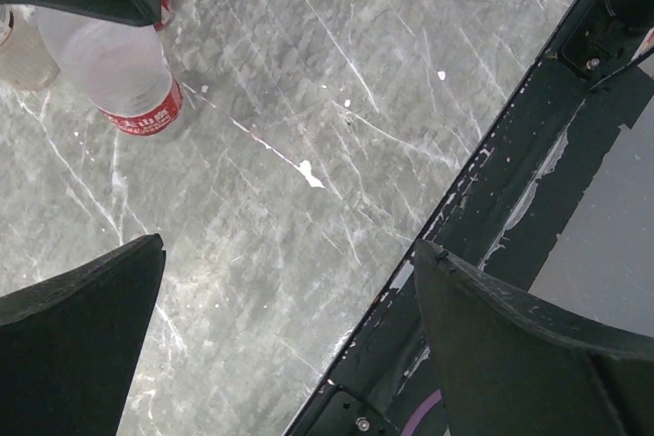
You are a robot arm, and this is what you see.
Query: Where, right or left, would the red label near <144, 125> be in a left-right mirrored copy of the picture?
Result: right
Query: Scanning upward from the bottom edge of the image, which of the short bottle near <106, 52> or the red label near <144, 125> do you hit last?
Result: the short bottle
